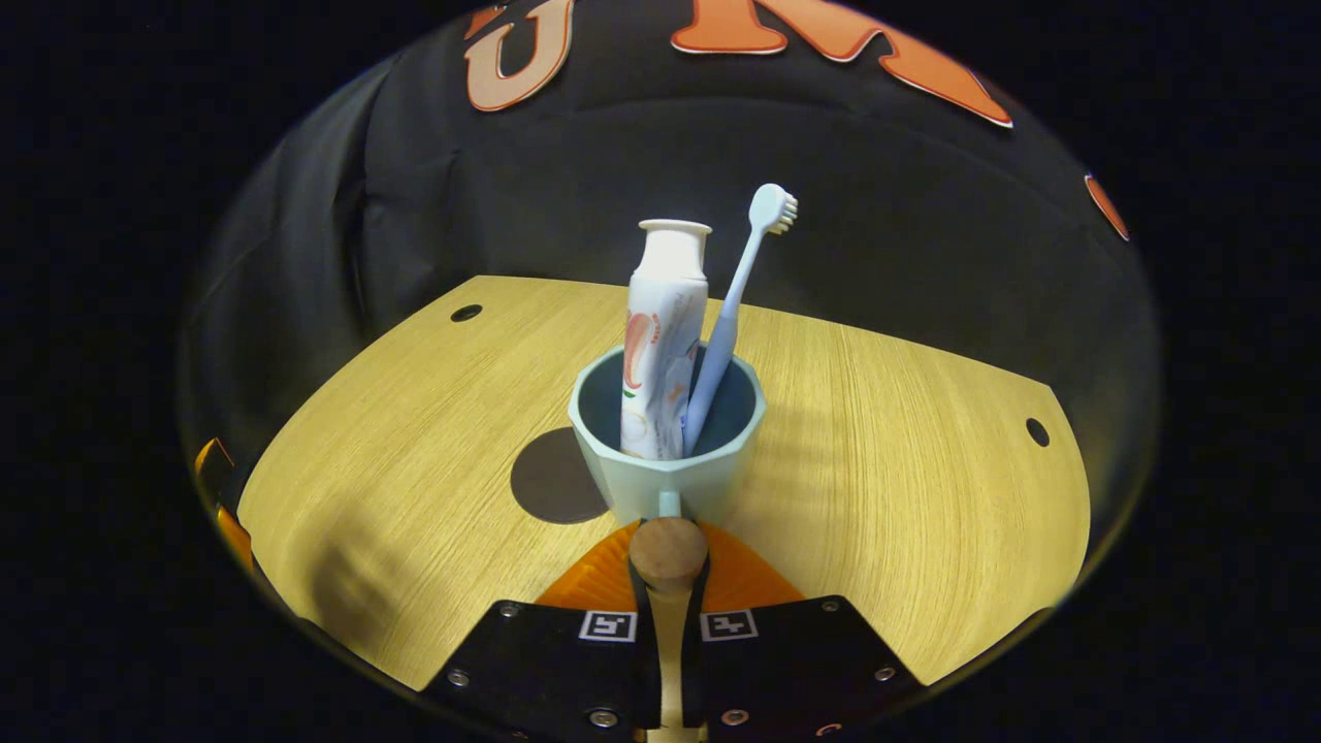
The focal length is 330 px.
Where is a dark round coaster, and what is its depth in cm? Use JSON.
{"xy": [552, 483], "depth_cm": 19.8}
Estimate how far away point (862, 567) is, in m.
0.134
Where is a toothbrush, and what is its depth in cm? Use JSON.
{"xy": [772, 213], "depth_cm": 10.8}
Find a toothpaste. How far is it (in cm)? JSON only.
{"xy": [667, 287], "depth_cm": 11.2}
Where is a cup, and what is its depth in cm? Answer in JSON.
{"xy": [685, 486], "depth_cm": 11.6}
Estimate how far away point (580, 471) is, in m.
0.207
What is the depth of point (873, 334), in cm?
33.2
